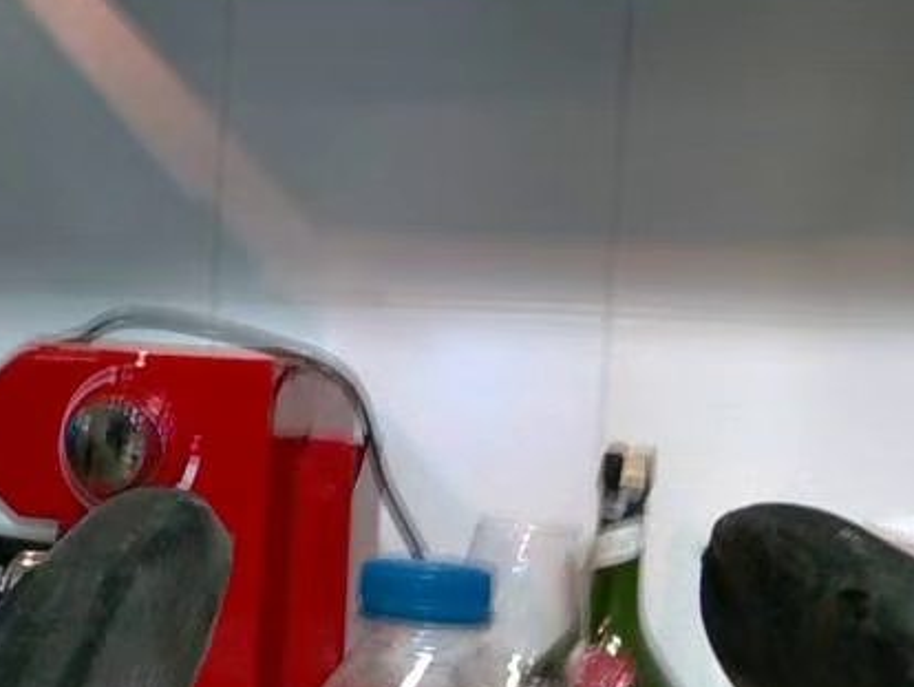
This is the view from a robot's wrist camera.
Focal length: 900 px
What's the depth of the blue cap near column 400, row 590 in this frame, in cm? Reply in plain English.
The blue cap near column 400, row 590 is at a depth of 19.2 cm.
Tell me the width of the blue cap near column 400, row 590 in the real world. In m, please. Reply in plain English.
In reality, the blue cap near column 400, row 590 is 0.013 m wide.
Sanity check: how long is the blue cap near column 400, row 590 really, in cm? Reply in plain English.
Tip to tip, the blue cap near column 400, row 590 measures about 2.8 cm.
